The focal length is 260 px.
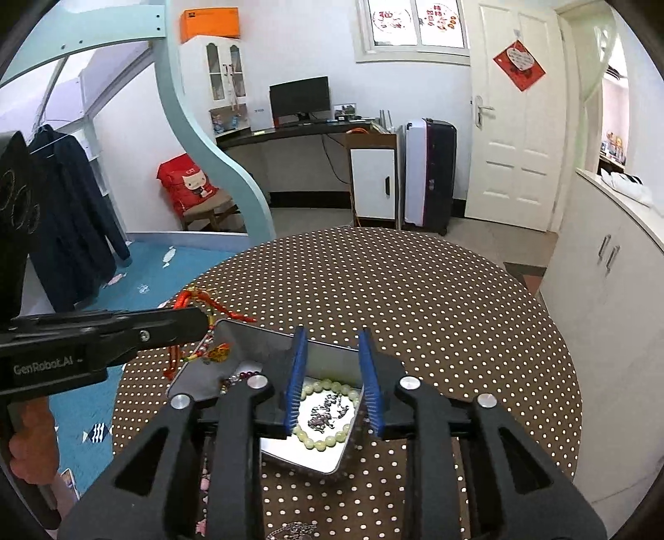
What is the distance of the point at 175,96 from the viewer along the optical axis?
1.932 feet

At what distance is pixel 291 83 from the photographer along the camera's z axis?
163.6cm

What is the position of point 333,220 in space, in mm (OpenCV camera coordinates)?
(7, -426, 2136)

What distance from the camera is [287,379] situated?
0.268 ft

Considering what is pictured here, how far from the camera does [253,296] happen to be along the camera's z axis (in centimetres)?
34.3

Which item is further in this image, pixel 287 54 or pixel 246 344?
pixel 287 54

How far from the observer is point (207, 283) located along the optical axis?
0.377 m

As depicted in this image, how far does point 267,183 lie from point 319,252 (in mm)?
2282

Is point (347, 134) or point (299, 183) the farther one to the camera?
point (299, 183)

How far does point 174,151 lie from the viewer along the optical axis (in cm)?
148.4

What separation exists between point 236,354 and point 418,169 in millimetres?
1578

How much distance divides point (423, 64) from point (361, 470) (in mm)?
2184

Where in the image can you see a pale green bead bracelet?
[328, 440]

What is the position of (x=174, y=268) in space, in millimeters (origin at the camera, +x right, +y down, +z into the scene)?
(-654, -8, 924)

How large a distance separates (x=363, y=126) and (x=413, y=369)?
4.898ft

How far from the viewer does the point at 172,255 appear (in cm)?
100.9

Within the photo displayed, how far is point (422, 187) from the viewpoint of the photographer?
154.9 cm

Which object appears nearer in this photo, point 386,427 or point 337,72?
point 386,427
